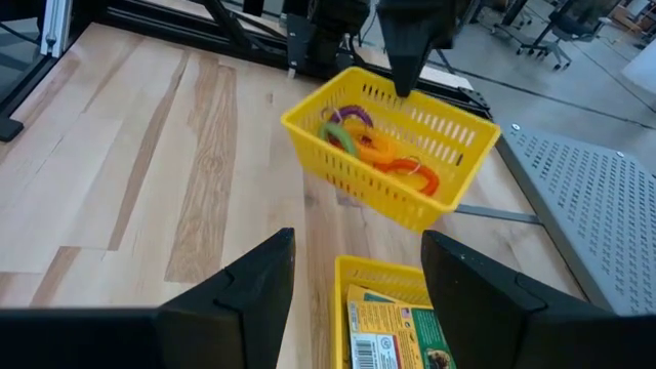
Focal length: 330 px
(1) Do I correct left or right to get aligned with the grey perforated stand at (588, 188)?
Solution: right
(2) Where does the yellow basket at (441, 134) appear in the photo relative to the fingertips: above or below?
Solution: above
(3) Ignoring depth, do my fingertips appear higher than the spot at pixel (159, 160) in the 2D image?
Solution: no
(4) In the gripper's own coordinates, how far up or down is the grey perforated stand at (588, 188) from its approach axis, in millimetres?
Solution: down: 64 mm
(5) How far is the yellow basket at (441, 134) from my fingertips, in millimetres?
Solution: approx. 221 mm
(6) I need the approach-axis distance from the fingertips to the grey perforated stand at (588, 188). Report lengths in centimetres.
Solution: approx. 21.7 cm
